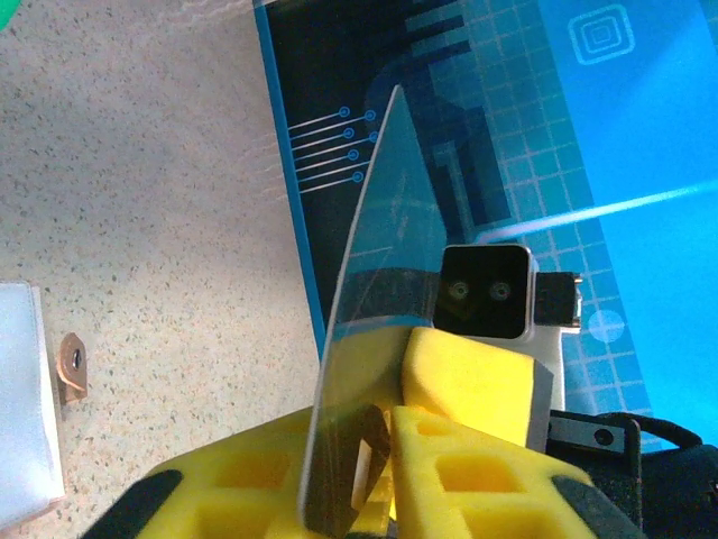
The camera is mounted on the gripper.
From where the picture was taken, pixel (389, 404) is about 92 millimeters away.
Pixel (616, 492) has a depth from the camera of 135 millimeters.
Judging by eye, pixel (267, 459) is 70 millimeters from the camera.
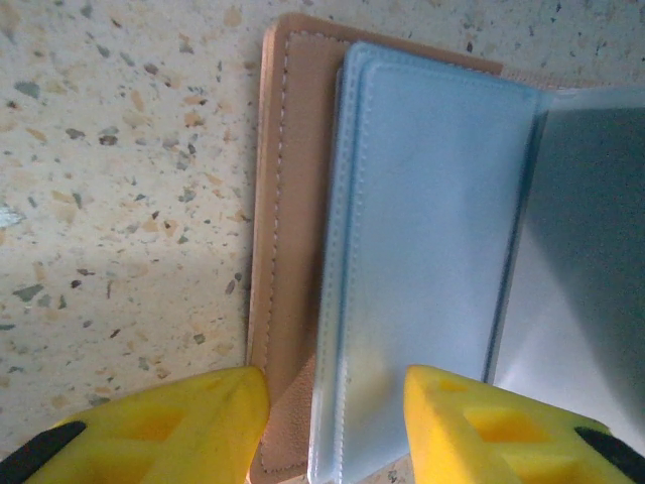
From where the picture was taken, pixel (316, 308) is about 88 millimeters away.
Pixel (560, 304) has a depth from the camera of 98 millimeters.
Judging by eye, pixel (637, 223) is 81 millimeters from the camera.
